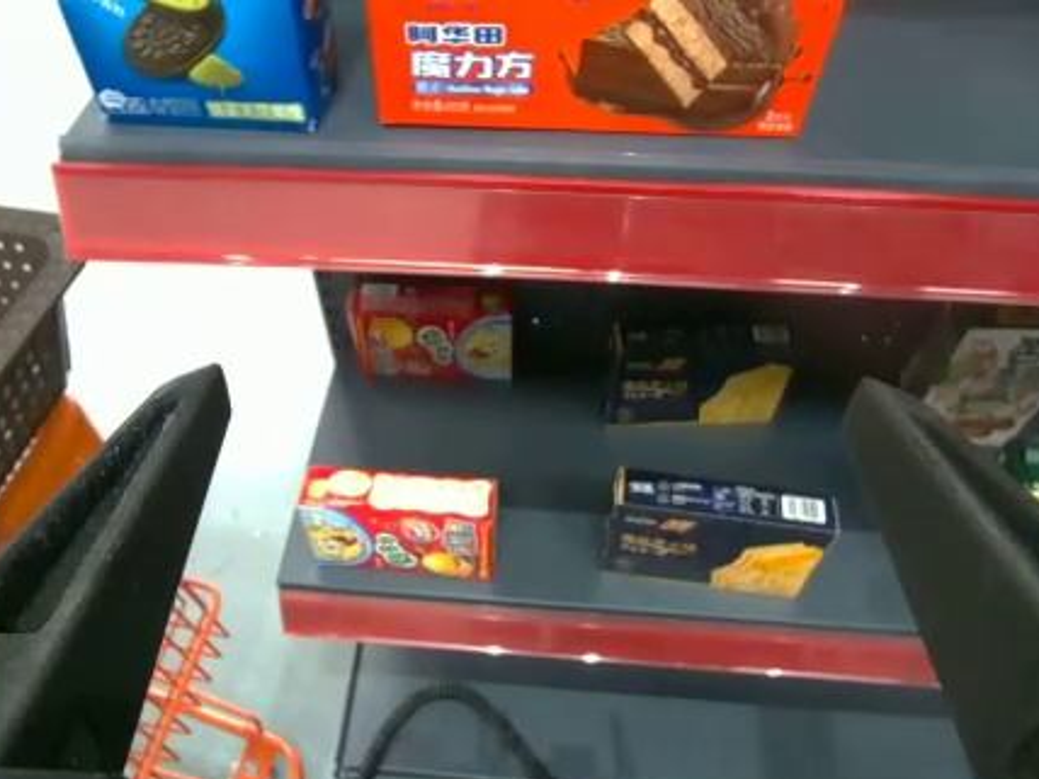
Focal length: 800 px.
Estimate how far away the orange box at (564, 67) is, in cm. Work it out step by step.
Real span ~ 17.1 cm
Opposite edges: (375, 67), (821, 67)
Apparent span = 821 - 375 = 446 px
Depth = focal length * real span / apparent span = 800 * 17.1 / 446 = 30.7 cm
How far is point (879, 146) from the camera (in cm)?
32.1
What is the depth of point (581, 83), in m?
0.31
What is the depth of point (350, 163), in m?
0.33
